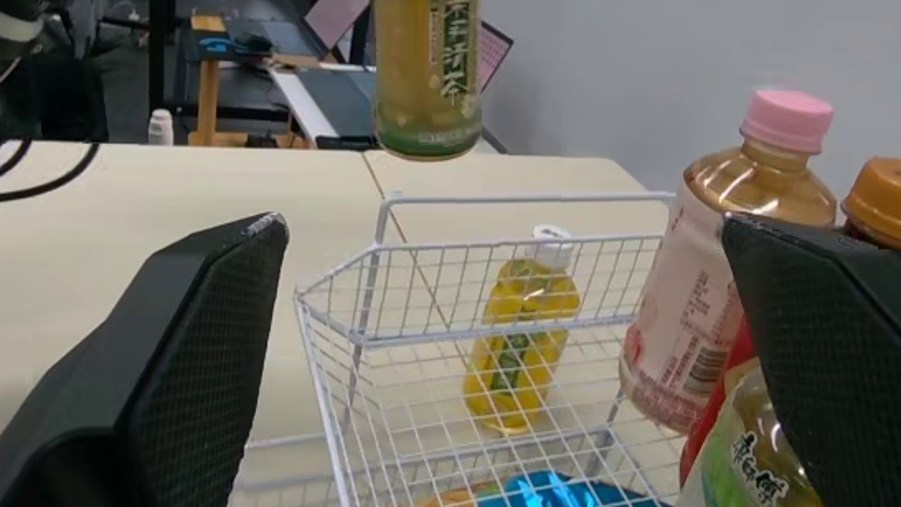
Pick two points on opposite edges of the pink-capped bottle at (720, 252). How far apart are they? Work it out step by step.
Real size: about 14.7 cm
Edge pixels: (626, 390), (824, 102)
Size in pixels = sqrt((824 - 626)^2 + (390 - 102)^2) = 349 px
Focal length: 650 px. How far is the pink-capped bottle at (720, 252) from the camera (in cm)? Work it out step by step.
Distance = focal length * real size / size in pixels = 650 * 14.7 / 349 = 27.4 cm
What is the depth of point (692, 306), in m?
0.261
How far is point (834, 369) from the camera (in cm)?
7.5
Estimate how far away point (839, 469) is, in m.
0.074
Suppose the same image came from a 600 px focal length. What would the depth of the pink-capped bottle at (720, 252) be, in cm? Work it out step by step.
Distance = focal length * real size / size in pixels = 600 * 14.7 / 349 = 25.3 cm
